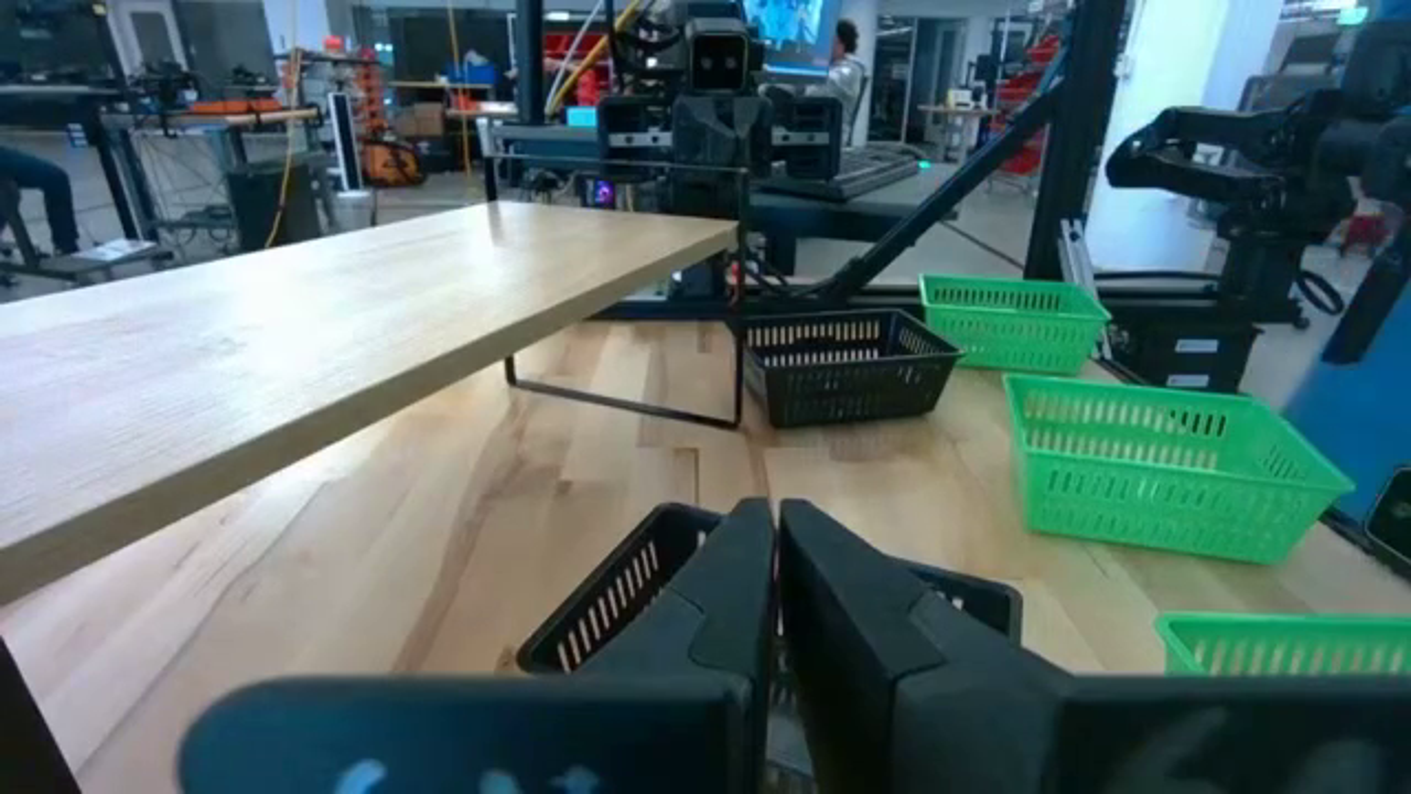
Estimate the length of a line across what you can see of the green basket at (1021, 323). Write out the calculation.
Real size ~ 15.1 cm
Edges: (926, 317), (1101, 331)
Apparent size = sqrt((1101 - 926)**2 + (331 - 317)**2) = 176 px
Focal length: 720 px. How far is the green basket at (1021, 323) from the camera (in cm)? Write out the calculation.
Depth = focal length * real size / apparent size = 720 * 15.1 / 176 = 61.8 cm
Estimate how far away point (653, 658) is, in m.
0.060
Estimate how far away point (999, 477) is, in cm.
39.6
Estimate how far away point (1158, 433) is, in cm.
45.1
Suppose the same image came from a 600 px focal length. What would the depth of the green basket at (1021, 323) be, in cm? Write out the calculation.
Depth = focal length * real size / apparent size = 600 * 15.1 / 176 = 51.5 cm
